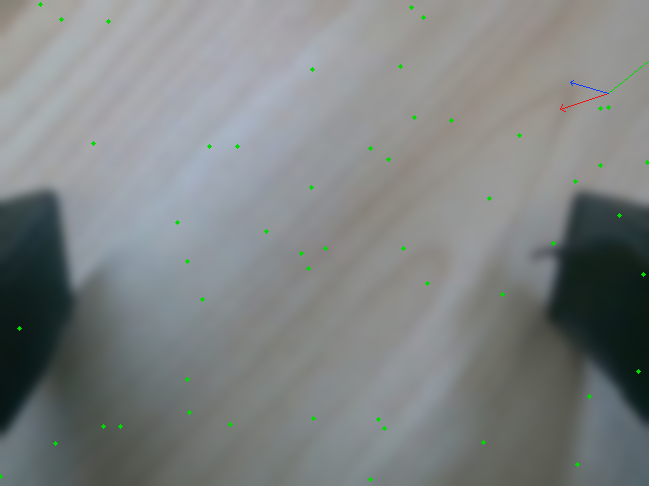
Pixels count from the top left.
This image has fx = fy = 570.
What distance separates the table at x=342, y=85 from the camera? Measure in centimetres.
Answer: 12.0 cm
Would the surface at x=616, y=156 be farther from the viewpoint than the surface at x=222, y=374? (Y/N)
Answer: Y
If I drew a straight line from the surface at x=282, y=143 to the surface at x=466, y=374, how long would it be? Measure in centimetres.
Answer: 5.5 cm
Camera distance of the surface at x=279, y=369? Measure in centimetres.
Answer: 9.6 cm
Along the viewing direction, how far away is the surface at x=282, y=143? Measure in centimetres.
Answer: 11.3 cm
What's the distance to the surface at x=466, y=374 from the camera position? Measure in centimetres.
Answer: 9.9 cm
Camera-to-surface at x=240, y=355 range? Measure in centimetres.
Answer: 9.6 cm
